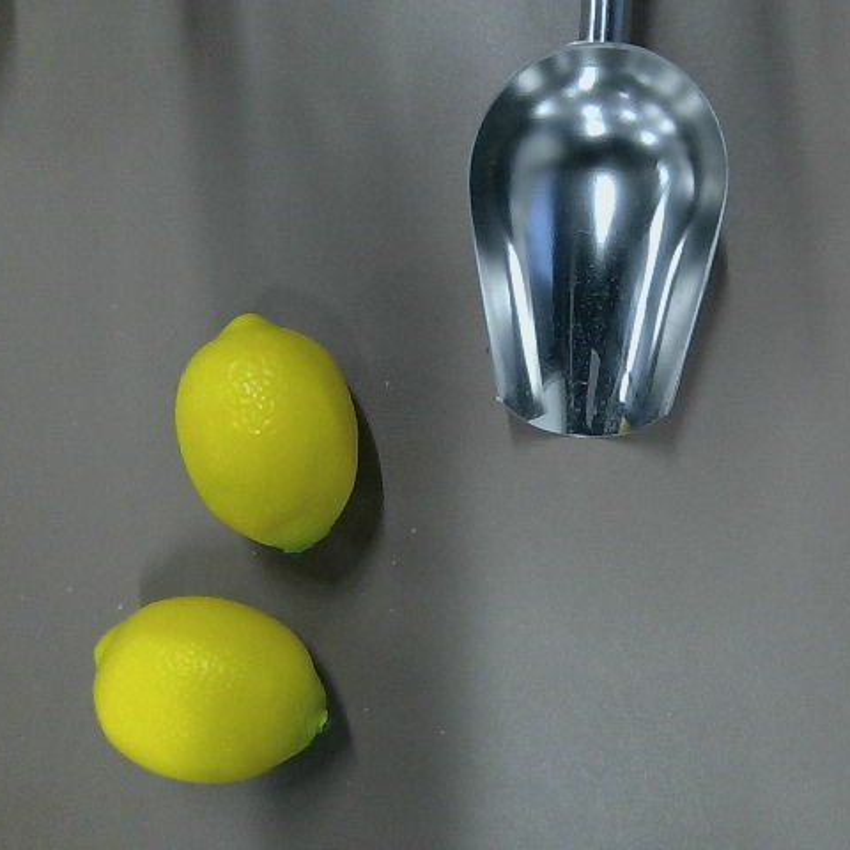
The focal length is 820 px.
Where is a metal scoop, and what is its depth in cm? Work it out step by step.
Pixel: (599, 160)
Edges: (473, 217), (719, 217)
Span in the image = 719 - 473 = 246 px
Real span ≈ 9.5 cm
Depth = focal length × real span / span in the image = 820 × 9.5 / 246 = 31.7 cm
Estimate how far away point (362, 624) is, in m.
0.359
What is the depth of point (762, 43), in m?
0.344
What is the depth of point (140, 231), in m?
0.362
